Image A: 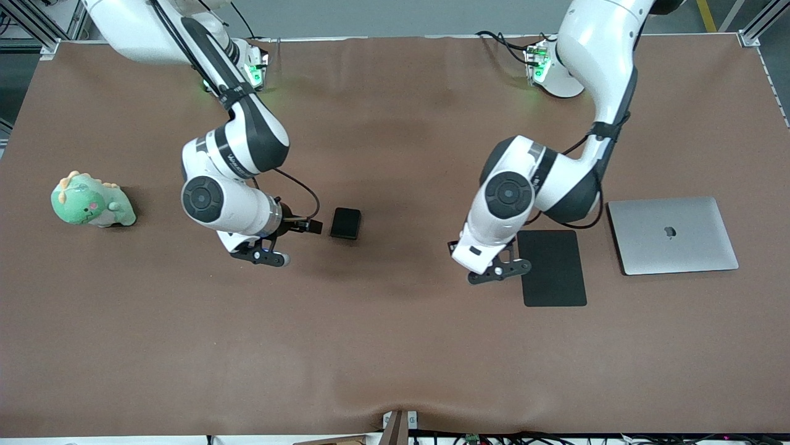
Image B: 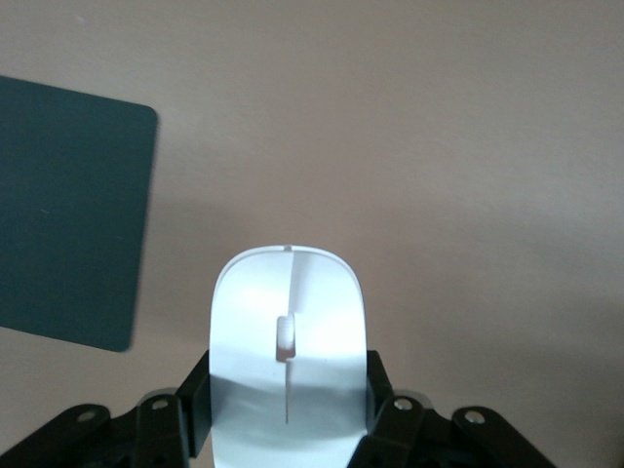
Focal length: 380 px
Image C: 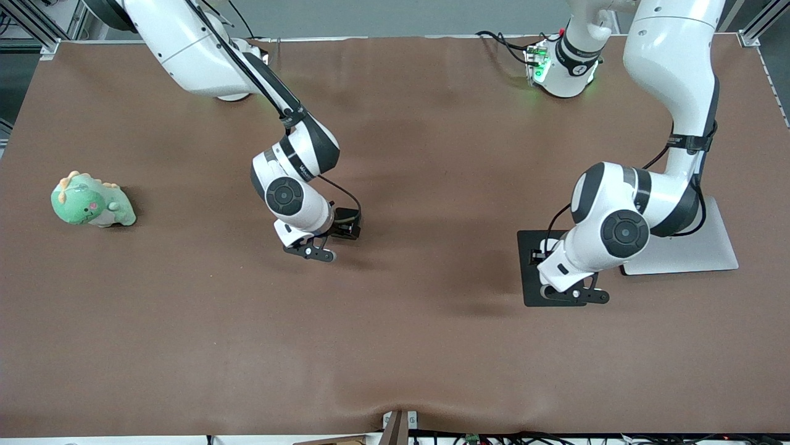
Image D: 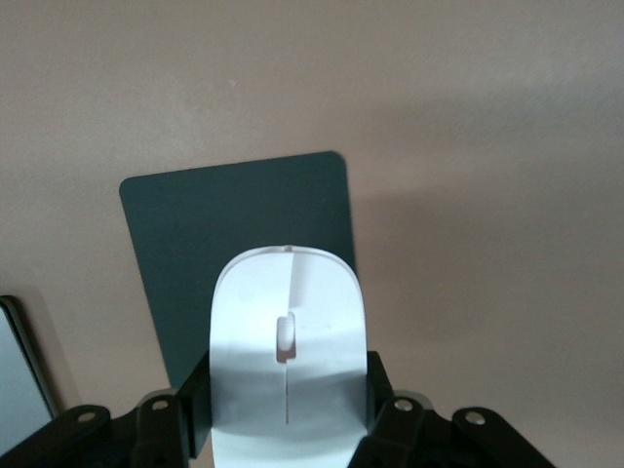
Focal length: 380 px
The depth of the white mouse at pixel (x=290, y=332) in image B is 130 mm.
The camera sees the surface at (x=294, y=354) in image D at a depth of 130 mm.
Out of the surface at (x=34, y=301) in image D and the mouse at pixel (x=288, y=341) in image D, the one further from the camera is the surface at (x=34, y=301) in image D.
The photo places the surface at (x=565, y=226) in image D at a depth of 266 mm.
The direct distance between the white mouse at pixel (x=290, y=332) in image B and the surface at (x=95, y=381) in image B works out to 292 mm.
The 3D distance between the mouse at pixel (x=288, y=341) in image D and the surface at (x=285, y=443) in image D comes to 37 mm.
